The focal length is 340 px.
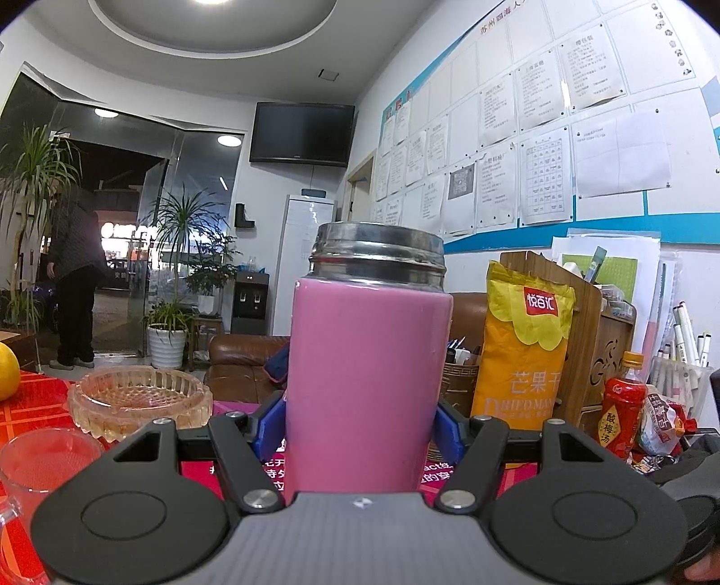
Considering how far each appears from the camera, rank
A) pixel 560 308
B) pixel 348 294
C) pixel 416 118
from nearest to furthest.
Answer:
pixel 348 294
pixel 560 308
pixel 416 118

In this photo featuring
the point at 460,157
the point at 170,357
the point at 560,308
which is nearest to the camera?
the point at 560,308

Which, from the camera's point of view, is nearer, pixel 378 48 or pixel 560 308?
pixel 560 308

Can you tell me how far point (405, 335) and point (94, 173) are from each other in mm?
3661

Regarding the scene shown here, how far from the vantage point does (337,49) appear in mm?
2126

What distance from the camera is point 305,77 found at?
8.311ft

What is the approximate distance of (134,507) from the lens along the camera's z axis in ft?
0.156

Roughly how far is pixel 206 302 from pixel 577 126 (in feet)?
10.140

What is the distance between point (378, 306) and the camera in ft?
0.342

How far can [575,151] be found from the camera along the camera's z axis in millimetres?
708

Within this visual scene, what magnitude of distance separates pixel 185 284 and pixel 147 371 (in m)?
2.882

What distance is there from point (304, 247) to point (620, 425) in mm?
2929

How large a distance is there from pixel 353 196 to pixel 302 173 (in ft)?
2.028

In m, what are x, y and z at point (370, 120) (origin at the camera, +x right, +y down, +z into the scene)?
(0.072, -1.642, 2.445)

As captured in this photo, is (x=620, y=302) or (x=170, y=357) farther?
(x=170, y=357)

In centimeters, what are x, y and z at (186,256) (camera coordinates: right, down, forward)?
(-167.7, -60.2, 287.1)

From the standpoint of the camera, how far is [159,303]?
2.842 m

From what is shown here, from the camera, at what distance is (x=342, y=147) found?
116.24 inches

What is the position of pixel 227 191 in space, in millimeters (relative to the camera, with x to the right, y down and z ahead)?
(-1336, -1267, 2984)

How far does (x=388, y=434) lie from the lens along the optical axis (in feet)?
0.359

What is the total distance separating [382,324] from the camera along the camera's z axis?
10.5cm

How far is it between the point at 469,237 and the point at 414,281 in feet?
3.884

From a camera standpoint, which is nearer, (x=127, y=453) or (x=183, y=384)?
(x=127, y=453)
